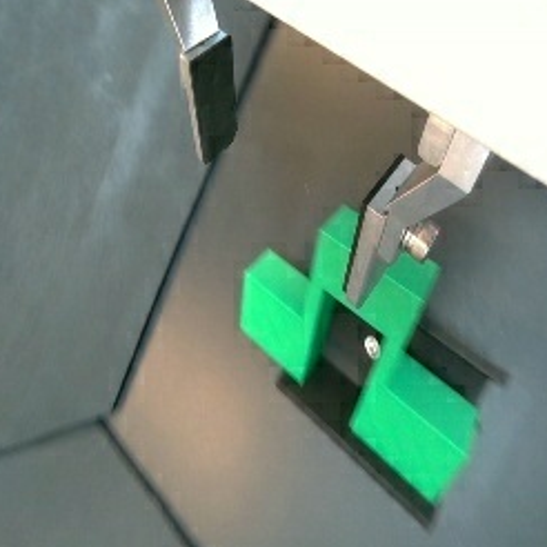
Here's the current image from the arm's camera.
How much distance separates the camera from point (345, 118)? 0.297 metres
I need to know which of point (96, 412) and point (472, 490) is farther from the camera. point (96, 412)
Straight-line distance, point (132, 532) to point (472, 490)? 0.279 metres
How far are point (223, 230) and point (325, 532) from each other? 0.212 metres
